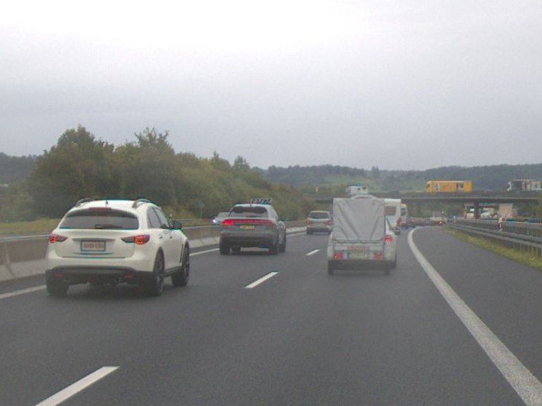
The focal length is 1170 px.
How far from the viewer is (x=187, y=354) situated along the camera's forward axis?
1254 centimetres

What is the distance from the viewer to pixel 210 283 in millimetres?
24662

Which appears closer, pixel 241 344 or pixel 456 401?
pixel 456 401

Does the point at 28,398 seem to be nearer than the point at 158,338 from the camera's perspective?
Yes

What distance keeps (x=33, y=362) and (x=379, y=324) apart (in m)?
5.29

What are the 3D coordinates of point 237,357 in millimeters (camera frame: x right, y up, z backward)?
(-349, -1550, -12430)

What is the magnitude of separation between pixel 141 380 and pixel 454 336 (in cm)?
490

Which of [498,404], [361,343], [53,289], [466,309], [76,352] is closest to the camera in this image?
[498,404]

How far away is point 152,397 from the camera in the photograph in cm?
969

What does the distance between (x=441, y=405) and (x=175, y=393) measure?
2206 millimetres

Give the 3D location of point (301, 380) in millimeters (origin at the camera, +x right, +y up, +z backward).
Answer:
(280, -1529, -10580)

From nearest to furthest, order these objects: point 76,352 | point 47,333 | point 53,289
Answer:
point 76,352 → point 47,333 → point 53,289

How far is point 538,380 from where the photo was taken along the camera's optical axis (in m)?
10.5

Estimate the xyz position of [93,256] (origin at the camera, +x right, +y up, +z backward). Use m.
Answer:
(-2.89, -0.83, -19.70)

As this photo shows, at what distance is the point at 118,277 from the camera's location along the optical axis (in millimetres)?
19588

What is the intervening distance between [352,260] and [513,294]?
7.07 metres

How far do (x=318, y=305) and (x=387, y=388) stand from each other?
909 cm

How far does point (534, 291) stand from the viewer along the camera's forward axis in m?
22.7

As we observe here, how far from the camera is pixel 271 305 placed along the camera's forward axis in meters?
18.9

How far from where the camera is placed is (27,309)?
18478 millimetres

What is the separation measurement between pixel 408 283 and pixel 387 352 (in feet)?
41.6

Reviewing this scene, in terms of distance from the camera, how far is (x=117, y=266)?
64.7ft

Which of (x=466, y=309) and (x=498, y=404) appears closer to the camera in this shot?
(x=498, y=404)
